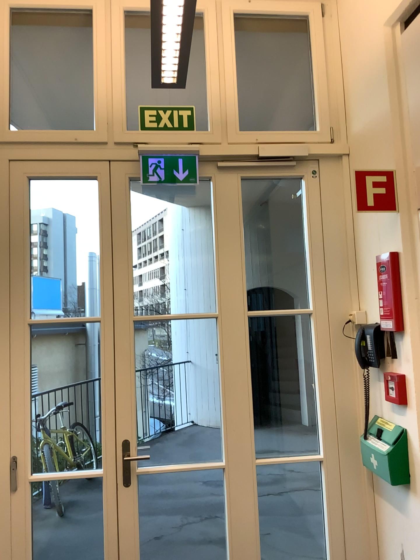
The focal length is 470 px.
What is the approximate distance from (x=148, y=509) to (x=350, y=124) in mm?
3579

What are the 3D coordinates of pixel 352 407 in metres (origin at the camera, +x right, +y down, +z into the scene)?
(0.77, 0.72, 2.52)

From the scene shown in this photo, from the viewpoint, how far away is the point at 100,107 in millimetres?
2598

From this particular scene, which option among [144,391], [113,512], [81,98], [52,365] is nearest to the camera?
[113,512]

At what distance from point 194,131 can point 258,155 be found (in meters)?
0.37

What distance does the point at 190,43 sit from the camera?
2590mm

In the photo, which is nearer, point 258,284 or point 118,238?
point 118,238

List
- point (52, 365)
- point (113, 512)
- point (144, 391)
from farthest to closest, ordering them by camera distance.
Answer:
point (144, 391) > point (52, 365) > point (113, 512)

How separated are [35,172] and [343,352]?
192 cm

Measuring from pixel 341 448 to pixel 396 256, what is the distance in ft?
3.62

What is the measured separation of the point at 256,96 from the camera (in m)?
3.86

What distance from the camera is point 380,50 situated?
2.24m

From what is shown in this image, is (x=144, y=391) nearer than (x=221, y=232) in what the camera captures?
No

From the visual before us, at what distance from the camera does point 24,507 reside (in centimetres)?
231

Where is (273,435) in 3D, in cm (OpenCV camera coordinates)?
(61, 153, 442)

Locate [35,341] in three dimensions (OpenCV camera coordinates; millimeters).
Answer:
(-1495, 578, 4008)

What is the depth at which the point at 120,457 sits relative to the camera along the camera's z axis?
237 cm

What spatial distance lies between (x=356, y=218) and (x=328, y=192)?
228 mm

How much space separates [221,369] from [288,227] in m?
2.09

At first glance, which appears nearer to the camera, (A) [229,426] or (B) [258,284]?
(A) [229,426]

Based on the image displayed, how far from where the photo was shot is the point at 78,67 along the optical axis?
11.0ft

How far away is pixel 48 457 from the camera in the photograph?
368cm

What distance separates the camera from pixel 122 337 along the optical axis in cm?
245
